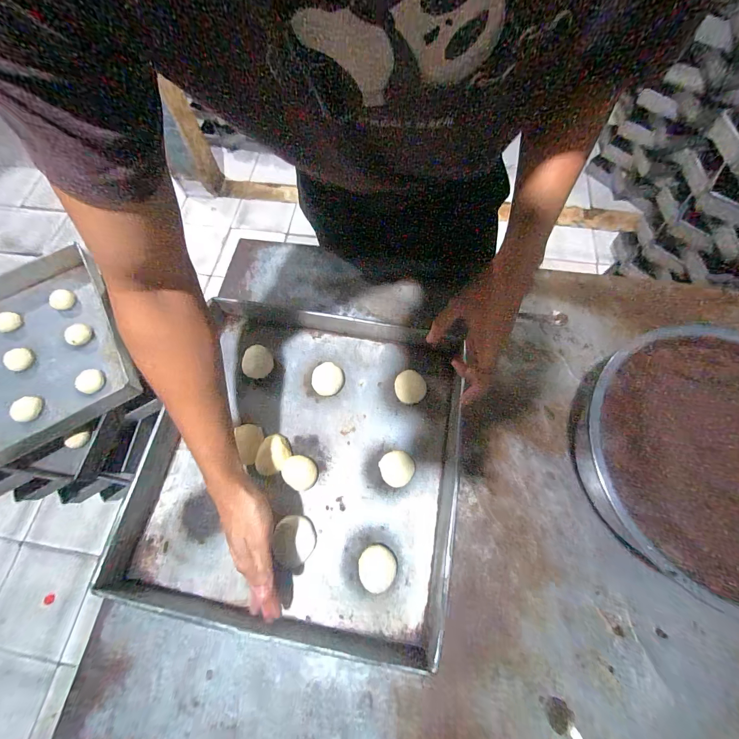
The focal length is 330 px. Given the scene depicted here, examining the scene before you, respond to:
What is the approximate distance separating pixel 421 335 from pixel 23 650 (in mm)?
1649

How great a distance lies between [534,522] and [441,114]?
658mm

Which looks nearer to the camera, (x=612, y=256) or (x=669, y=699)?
(x=669, y=699)

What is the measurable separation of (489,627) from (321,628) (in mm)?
228

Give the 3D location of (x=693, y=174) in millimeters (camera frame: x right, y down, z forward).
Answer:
(1213, -730, 1242)

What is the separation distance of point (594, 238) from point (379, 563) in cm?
184.2

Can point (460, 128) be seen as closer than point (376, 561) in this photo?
No

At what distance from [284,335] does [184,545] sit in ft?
1.195

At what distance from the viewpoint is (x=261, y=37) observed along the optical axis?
1.585ft

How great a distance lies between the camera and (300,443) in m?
0.546

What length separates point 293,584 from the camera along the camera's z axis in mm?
472

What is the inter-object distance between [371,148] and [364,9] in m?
0.169

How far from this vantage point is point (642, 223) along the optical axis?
142.5cm

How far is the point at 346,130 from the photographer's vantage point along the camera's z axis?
1.878ft

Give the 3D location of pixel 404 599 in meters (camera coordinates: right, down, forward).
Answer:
(0.049, 0.321, 0.463)

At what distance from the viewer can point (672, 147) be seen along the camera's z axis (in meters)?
1.357

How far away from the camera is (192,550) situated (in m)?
0.490

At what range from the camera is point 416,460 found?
1.742ft

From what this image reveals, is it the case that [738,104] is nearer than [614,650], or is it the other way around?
[614,650]

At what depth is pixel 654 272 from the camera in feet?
4.302

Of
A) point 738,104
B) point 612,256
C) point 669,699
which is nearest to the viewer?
point 669,699

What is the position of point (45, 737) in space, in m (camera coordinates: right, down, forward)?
(-0.987, 1.122, 1.010)

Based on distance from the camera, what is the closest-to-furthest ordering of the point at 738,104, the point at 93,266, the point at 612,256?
the point at 93,266, the point at 738,104, the point at 612,256
